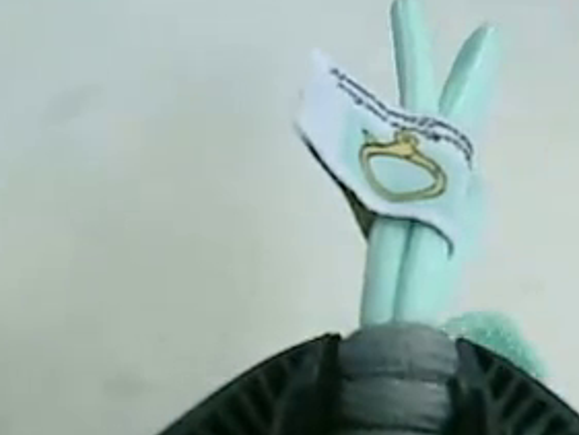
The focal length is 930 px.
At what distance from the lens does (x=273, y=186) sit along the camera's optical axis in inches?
16.17

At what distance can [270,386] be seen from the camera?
0.12m

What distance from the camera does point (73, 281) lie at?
393 mm

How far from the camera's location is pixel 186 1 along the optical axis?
0.46m

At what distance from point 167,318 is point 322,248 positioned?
0.07 m

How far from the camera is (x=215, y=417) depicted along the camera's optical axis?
0.12 metres

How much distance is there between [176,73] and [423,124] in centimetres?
29.2

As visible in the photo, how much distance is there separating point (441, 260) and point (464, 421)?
0.03 meters

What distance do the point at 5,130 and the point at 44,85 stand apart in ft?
0.09

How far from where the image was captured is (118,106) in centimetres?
43.4

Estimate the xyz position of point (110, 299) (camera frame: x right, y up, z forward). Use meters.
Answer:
(-0.072, -0.033, 0.389)

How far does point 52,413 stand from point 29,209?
0.09m

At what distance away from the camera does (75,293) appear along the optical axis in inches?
15.35

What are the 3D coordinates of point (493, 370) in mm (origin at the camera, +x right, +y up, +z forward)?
(29, -22, 130)

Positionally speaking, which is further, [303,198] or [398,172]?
[303,198]

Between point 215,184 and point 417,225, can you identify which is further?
point 215,184

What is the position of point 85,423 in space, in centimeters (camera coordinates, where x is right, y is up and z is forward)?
(-7.6, -7.7, 36.4)

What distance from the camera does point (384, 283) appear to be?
5.89 inches

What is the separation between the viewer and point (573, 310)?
1.239ft
